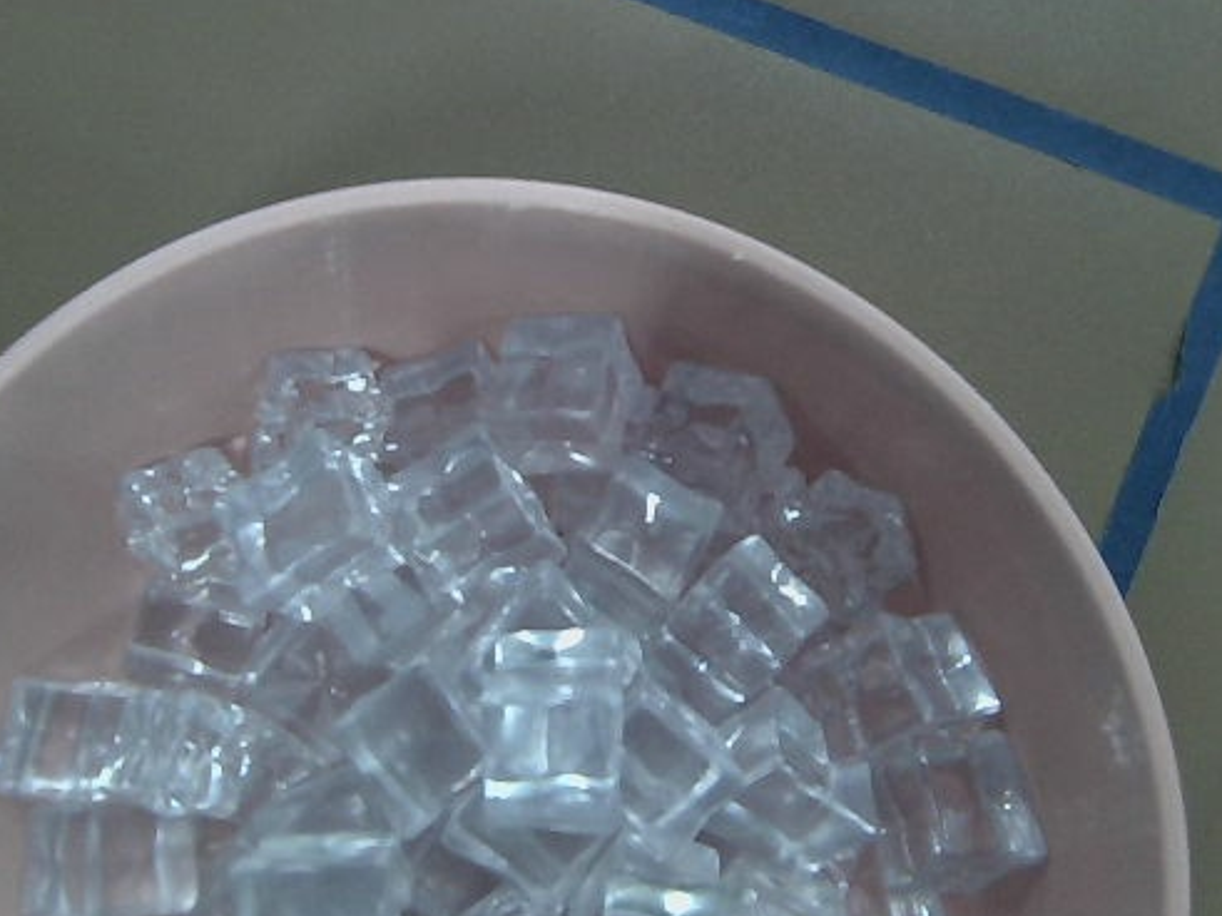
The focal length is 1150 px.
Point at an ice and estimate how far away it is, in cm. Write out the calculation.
Position in the image: (108, 869)
Edges: (26, 868), (195, 873)
Span in the image = sqrt((195 - 26)^2 + (873 - 868)^2) = 169 px
Physical span: about 2.9 cm
Depth = focal length * physical span / span in the image = 1150 * 2.9 / 169 = 19.7 cm
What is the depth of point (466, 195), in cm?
16.2
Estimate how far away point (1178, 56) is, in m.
0.256
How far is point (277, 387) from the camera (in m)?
0.210
